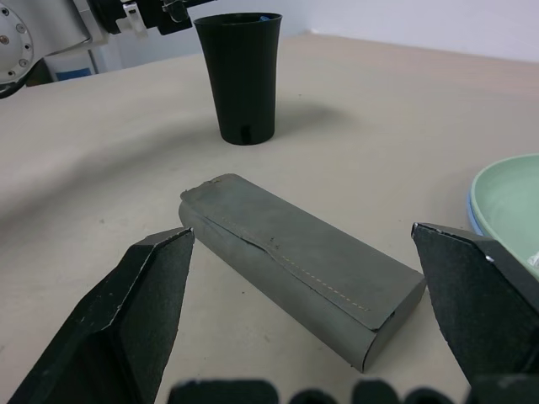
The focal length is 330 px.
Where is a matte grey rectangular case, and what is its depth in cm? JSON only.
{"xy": [299, 263], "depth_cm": 16.6}
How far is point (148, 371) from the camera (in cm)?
6.9
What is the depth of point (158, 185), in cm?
28.7
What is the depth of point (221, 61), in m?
0.292
